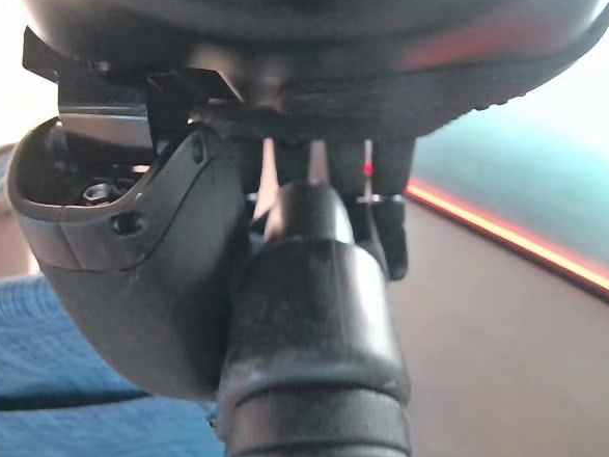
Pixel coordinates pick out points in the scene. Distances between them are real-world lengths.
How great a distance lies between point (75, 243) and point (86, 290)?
12 mm

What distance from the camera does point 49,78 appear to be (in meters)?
0.06

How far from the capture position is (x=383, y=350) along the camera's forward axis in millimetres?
63

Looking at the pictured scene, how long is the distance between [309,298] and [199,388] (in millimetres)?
40

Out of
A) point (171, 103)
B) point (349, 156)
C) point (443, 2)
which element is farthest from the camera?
point (349, 156)

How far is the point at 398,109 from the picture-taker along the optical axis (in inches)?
2.57

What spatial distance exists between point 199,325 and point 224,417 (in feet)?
0.07

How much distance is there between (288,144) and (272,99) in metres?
0.05

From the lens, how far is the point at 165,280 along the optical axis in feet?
0.21

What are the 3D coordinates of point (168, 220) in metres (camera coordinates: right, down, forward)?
(-0.028, -0.002, 0.063)

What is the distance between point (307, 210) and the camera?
8.8cm

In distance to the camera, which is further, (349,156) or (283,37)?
(349,156)

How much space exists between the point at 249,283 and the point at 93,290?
0.108 feet

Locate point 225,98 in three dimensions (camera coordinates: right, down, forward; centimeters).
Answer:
(-1.8, -3.0, 7.2)

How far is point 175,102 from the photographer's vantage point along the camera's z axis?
0.07m

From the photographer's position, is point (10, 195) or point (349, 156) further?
point (349, 156)

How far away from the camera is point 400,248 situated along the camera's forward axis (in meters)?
0.13

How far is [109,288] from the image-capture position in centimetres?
6.4

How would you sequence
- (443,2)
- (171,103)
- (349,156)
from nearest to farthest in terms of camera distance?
(443,2) → (171,103) → (349,156)

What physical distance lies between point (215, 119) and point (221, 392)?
63 millimetres

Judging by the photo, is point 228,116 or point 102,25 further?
point 228,116

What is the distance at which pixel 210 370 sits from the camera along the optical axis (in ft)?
0.26

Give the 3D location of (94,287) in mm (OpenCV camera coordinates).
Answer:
(-44, 12, 64)
